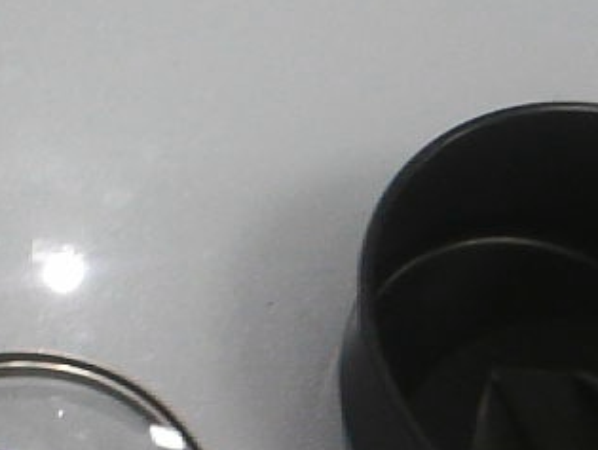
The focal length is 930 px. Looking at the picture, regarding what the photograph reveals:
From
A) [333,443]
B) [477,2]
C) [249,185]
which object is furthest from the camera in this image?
[477,2]

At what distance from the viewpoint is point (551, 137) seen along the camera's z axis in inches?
14.43

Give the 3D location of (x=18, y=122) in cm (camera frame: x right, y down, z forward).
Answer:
(-13.6, -5.0, 43.9)

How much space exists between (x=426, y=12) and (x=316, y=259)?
0.552ft

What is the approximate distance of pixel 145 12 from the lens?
48.6 centimetres

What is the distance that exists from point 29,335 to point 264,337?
0.325 feet

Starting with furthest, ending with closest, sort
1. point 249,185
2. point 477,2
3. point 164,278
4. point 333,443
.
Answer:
point 477,2, point 249,185, point 164,278, point 333,443

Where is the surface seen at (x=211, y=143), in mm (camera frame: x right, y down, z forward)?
(-42, -39, 446)

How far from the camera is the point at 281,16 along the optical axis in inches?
19.49

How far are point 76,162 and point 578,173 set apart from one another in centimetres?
22.0

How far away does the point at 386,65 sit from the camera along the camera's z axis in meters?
0.485

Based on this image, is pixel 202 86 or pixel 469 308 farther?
pixel 202 86

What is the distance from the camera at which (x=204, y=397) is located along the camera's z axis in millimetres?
378

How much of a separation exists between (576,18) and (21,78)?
295 millimetres

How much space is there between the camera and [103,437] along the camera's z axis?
0.364 metres

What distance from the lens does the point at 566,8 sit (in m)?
0.520

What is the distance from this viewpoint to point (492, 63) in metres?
0.494

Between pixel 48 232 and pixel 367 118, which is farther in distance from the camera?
pixel 367 118

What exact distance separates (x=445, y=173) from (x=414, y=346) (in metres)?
0.082

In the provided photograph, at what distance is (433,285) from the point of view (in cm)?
41.5

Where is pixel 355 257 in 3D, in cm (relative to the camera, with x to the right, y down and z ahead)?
(2.5, 1.4, 42.2)

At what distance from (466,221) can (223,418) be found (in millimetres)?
132
